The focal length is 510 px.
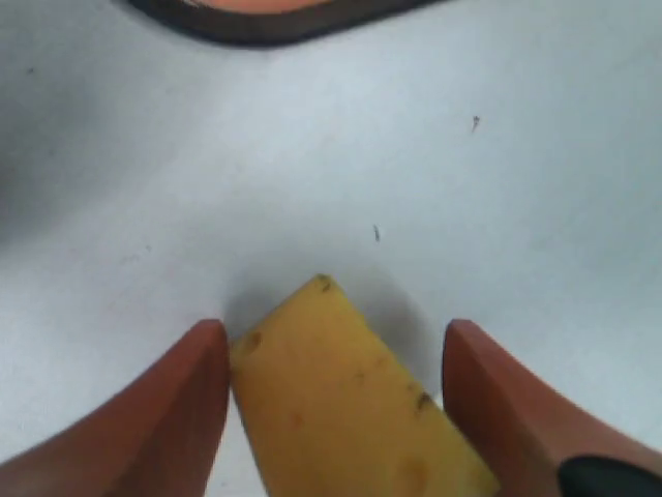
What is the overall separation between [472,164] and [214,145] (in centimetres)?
6.3

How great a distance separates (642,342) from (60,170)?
159 mm

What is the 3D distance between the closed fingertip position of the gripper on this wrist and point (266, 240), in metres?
0.033

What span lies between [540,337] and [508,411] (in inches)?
2.64

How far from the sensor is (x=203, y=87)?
4.43 inches

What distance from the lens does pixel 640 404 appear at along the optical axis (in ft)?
0.499

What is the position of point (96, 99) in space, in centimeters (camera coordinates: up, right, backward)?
(2.7, -4.9, -10.9)

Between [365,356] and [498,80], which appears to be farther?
[498,80]

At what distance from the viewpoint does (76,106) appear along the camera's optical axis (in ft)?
0.356

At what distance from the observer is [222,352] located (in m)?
0.110

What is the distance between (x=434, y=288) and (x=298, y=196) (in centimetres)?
4.3

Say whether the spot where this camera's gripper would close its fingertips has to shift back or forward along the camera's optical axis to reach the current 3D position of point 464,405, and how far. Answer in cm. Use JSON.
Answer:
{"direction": "back", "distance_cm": 1.9}

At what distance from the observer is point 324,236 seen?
12.4 cm

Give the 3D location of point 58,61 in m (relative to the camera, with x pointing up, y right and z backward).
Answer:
(0.034, -0.056, -0.106)

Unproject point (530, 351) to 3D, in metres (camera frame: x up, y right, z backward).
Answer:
(-0.035, 0.055, -0.141)

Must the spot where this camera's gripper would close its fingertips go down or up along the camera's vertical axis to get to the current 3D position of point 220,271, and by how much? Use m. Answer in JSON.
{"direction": "up", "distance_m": 0.021}

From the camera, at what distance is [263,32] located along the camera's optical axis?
0.372 feet

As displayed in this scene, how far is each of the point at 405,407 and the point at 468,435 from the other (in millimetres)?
25

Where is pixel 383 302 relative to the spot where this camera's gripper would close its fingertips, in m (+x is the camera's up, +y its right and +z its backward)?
(0.012, 0.012, -0.010)

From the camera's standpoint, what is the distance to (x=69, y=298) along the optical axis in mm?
115

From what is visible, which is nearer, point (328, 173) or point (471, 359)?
point (471, 359)

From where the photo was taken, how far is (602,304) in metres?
0.143

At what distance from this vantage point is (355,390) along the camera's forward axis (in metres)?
0.087

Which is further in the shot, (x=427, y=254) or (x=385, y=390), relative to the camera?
(x=427, y=254)

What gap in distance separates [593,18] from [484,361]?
0.092m

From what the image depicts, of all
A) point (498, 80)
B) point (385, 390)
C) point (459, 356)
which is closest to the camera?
point (385, 390)

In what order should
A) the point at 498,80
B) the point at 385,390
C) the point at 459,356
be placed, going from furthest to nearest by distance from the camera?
the point at 498,80 → the point at 459,356 → the point at 385,390
